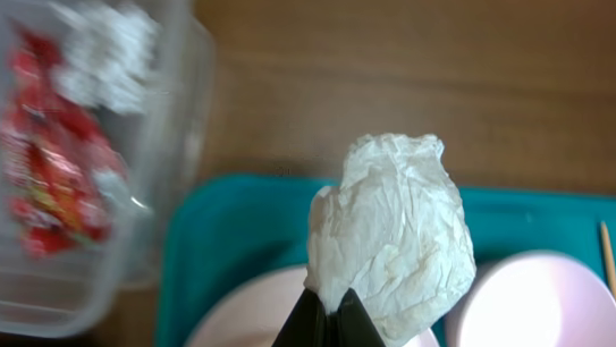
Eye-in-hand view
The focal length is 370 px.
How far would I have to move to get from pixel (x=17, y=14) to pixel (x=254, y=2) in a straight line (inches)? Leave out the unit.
6.3
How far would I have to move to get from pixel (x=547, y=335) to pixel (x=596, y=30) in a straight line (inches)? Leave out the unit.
10.2
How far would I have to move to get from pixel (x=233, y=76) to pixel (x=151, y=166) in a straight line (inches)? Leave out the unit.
3.4
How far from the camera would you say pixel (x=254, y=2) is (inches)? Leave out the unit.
11.0
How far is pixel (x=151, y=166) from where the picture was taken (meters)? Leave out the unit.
0.259
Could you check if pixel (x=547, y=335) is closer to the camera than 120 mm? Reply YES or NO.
NO.
